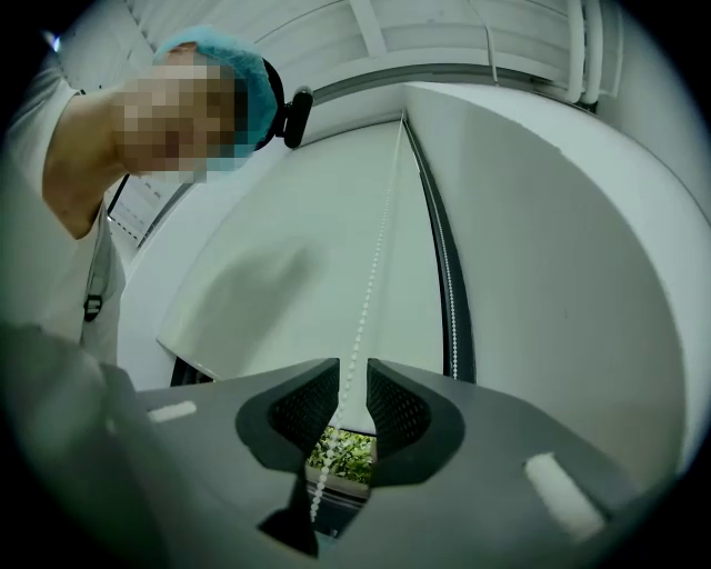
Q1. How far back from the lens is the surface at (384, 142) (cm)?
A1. 57.1 centimeters, roughly.

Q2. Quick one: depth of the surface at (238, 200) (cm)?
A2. It's 61.1 centimeters away.

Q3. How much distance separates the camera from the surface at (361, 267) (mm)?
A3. The surface at (361, 267) sits about 303 millimeters away.

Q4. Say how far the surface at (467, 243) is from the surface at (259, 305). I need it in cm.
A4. Close to 39.0 centimeters.

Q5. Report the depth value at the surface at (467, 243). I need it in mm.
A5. 220 millimeters from the camera.

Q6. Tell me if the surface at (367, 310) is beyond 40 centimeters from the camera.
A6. Nope.

